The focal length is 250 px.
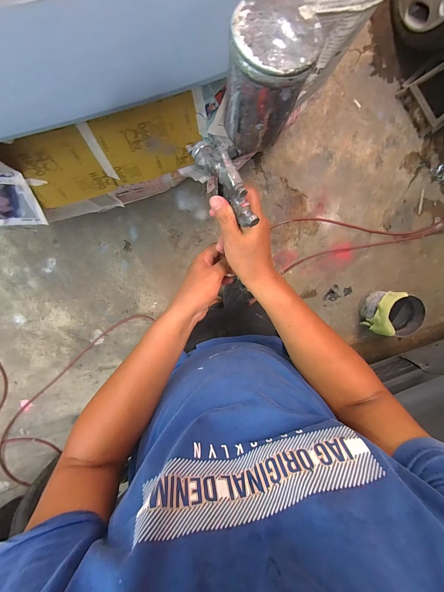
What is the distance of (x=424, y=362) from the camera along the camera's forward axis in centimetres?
119.3

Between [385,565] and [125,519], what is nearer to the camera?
[385,565]

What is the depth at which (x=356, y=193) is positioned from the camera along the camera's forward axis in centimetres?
141.4

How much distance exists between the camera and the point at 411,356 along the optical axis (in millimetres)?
1235

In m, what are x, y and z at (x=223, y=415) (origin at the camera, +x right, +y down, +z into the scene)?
(0.002, 0.144, 0.296)

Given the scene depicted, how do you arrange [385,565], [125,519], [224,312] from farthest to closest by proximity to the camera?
[224,312] > [125,519] > [385,565]

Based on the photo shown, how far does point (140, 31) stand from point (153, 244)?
1.093 m

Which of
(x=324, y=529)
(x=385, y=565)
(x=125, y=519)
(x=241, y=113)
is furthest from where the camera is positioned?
(x=241, y=113)

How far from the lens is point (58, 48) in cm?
28.9

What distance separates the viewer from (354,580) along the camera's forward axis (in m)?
0.160

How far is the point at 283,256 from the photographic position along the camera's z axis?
4.696ft

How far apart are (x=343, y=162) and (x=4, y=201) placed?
5.123 ft

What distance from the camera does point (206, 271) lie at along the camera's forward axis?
367 mm

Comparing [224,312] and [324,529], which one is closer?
[324,529]

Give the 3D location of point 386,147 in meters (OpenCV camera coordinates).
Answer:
(0.946, -0.853, 1.413)

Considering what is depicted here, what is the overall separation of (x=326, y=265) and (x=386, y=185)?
58.4cm

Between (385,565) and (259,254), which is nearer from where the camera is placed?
(385,565)

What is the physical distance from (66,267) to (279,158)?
1294 mm

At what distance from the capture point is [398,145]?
1412 millimetres

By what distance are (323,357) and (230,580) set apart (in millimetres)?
249

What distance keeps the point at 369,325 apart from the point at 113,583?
153.3cm

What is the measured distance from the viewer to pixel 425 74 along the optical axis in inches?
50.63

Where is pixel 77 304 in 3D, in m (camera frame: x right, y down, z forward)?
(-0.797, 0.045, 1.356)
